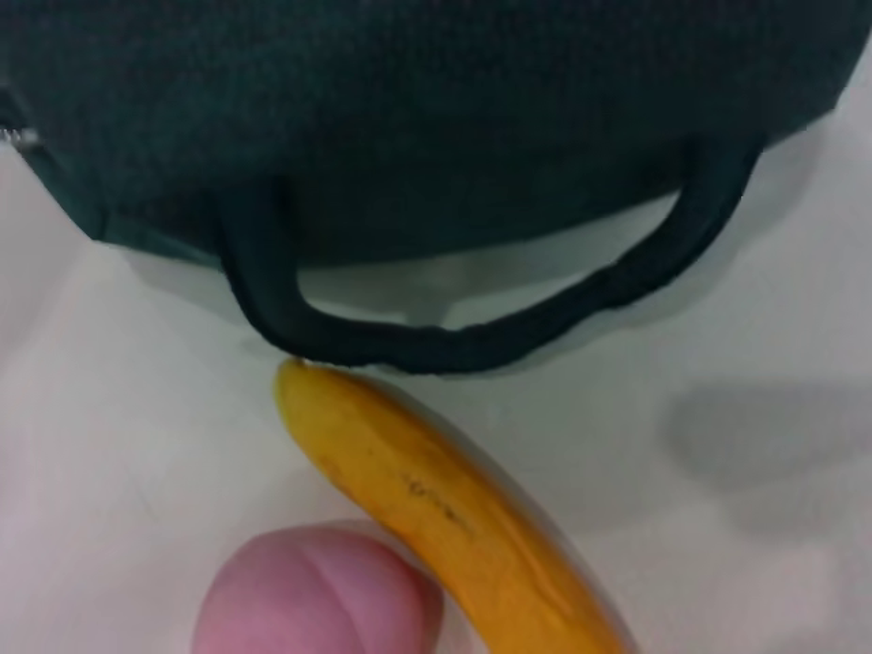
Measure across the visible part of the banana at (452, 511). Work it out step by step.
Physical size ≈ 3.0 cm
Opposite edges: (412, 550), (487, 479)
Apparent size = sqrt((487 - 412)^2 + (550 - 479)^2) = 103 px
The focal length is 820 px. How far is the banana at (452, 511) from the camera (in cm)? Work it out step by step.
Distance from the camera = focal length * physical size / apparent size = 820 * 3.0 / 103 = 23.9 cm
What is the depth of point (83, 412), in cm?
29.4
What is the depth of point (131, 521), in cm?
28.2
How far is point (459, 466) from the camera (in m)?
0.245
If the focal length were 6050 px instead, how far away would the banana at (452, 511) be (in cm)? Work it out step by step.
Distance from the camera = focal length * physical size / apparent size = 6050 * 3.0 / 103 = 176.2 cm
